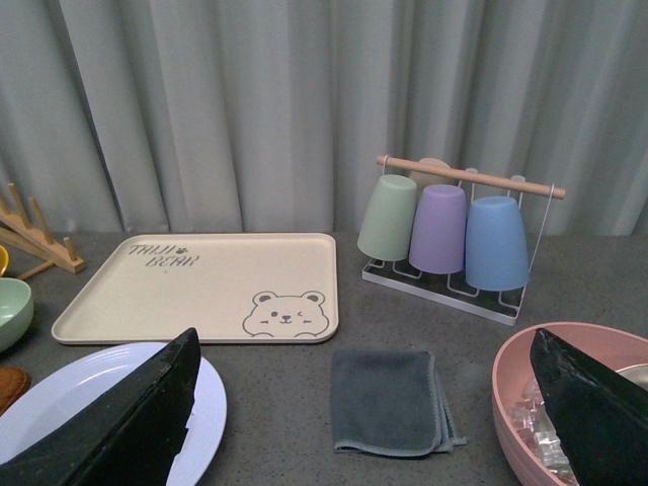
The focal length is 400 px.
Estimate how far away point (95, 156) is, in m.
0.708
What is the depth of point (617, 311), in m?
0.571
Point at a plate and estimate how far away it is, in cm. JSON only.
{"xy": [68, 390], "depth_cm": 42.0}
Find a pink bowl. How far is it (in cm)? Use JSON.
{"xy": [620, 349], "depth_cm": 39.2}
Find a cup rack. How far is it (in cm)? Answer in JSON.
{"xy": [451, 291], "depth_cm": 59.8}
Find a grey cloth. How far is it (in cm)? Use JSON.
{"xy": [390, 410], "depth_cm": 42.1}
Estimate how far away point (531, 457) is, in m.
0.284
